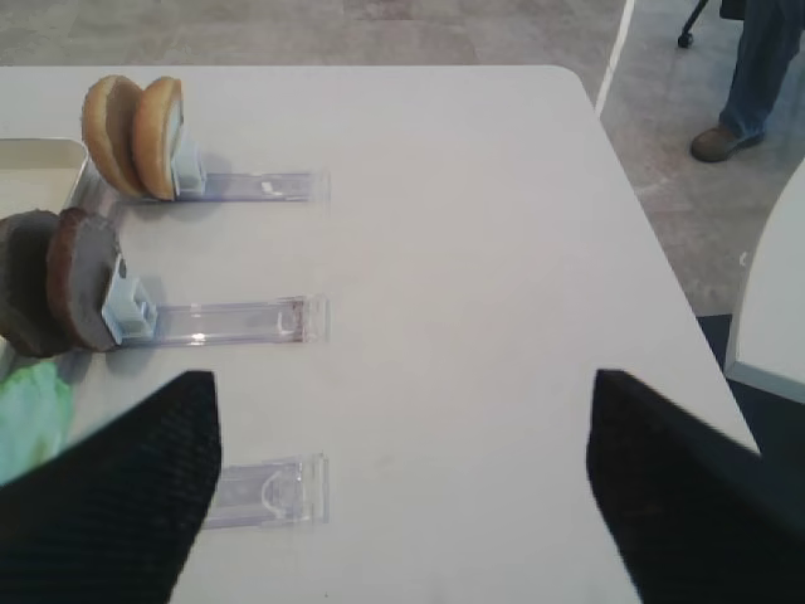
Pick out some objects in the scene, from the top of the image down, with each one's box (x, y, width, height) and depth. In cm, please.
white table: [0, 67, 753, 537], 50.0 cm
brown shoe: [691, 125, 74, 37], 197.7 cm
white plastic bracket: [170, 125, 38, 73], 51.0 cm
beige tray: [0, 138, 88, 240], 54.0 cm
white table: [724, 164, 81, 239], 50.9 cm
clear plastic rail: [127, 171, 201, 34], 53.8 cm
brown burger patty: [47, 208, 74, 143], 36.6 cm
brown burger patty: [0, 210, 72, 147], 36.4 cm
white plastic bracket: [101, 254, 56, 91], 39.9 cm
clear plastic rail: [122, 296, 206, 51], 44.3 cm
green lettuce: [0, 362, 73, 122], 30.3 cm
clear plastic rail: [204, 453, 126, 75], 35.9 cm

